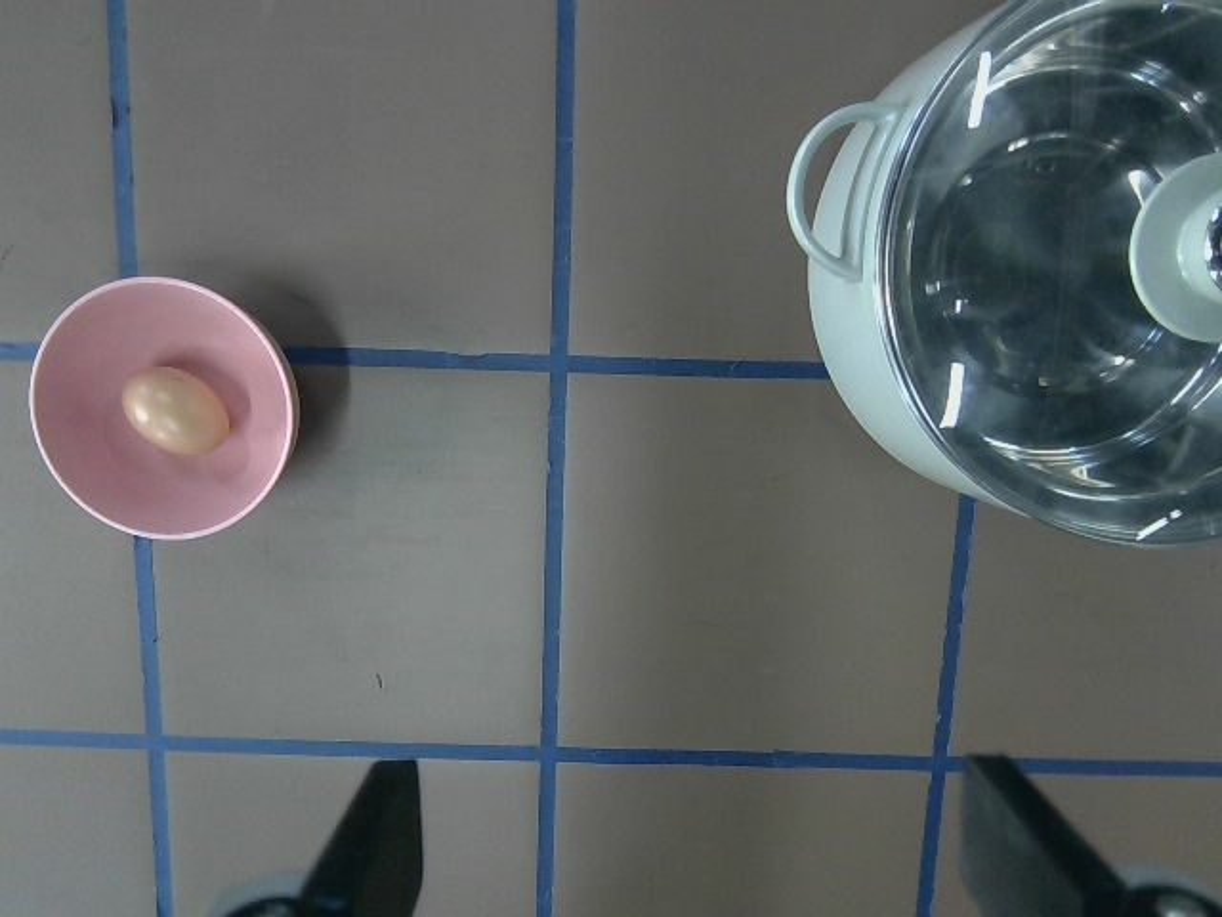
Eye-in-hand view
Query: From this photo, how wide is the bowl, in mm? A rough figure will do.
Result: 134 mm
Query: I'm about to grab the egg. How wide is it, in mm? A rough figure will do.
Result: 57 mm
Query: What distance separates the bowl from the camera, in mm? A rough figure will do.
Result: 465 mm
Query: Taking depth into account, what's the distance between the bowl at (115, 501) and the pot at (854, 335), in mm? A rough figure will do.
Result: 387 mm
